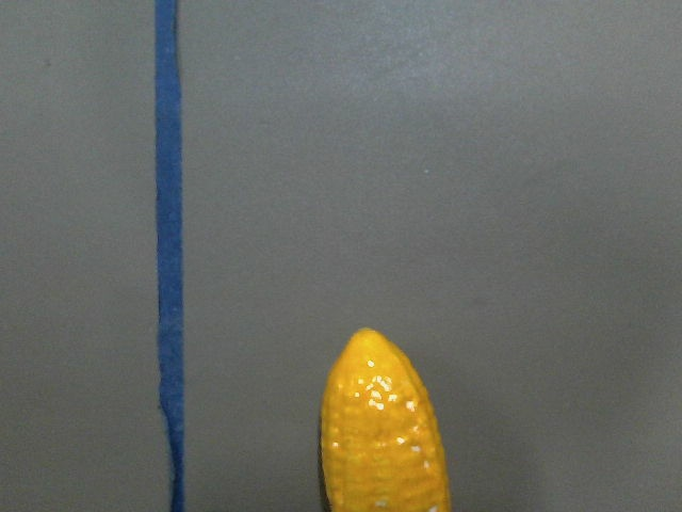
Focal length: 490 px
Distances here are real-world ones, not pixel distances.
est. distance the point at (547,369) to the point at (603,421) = 30 millimeters
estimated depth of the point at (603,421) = 188 millimeters
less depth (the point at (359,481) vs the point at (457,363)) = the point at (359,481)
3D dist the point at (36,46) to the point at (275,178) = 103 millimeters
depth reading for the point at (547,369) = 188 millimeters
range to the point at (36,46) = 184 millimeters
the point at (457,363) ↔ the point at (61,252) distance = 158 millimeters
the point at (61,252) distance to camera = 188 millimeters
